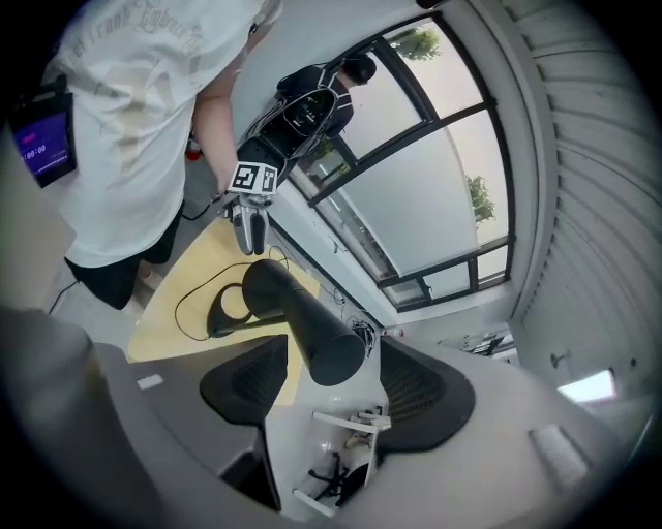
Find the depth of the point at [373, 368]. Answer in a sentence. The camera is 2.30 m from the point at [373, 368].
Depth ordering question: the point at [292, 373] in front of the point at [354, 116] relative to the camera? yes
i need the depth for the point at [289, 196]
Answer in a sentence. That's 1.54 m.
Range to the point at [350, 232]? Answer in a sentence. It's 2.02 m away.
depth check: the point at [241, 333] vs the point at [440, 273], which is farther
Answer in a sentence. It would be the point at [440, 273].
how far the point at [354, 116] from the point at [292, 373]
Answer in a sentence. I'd say 1.88 m.
Any idea how far the point at [350, 232] is from the point at [440, 273]? Answer in a sentence. It's about 1.52 m.
